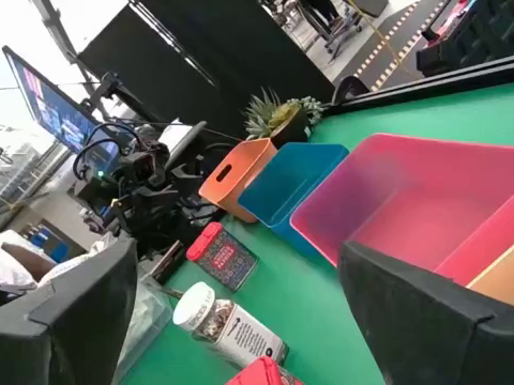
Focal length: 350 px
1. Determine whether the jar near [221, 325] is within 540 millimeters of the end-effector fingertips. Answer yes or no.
Yes
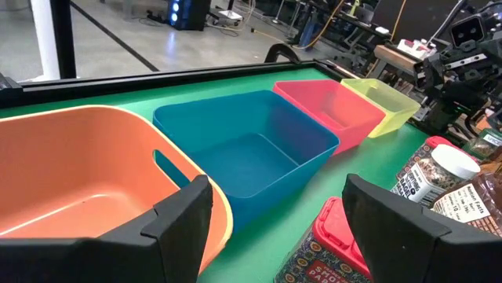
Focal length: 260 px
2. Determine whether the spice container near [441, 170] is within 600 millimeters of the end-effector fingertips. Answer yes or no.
Yes
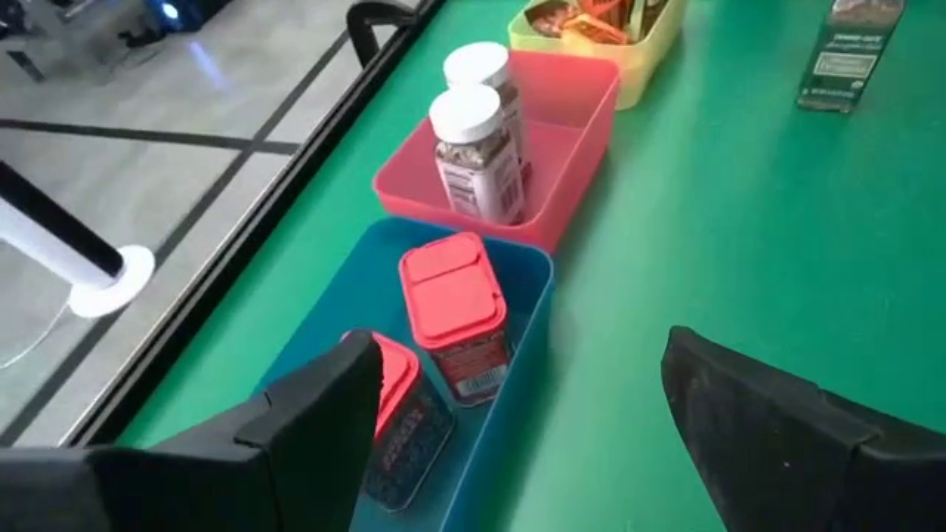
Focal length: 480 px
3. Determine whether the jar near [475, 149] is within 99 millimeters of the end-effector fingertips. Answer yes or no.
No
